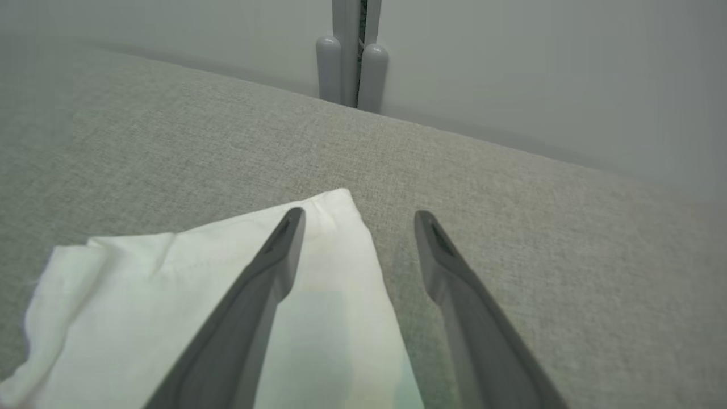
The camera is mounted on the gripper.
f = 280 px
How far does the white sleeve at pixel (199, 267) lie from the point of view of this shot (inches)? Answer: 4.7 inches
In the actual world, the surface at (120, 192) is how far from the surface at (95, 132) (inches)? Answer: 2.1 inches
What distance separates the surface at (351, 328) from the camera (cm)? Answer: 11.4 centimetres
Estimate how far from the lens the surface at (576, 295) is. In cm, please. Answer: 12.8 centimetres
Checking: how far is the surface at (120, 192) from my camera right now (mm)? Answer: 132 millimetres
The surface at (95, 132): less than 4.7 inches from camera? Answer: no
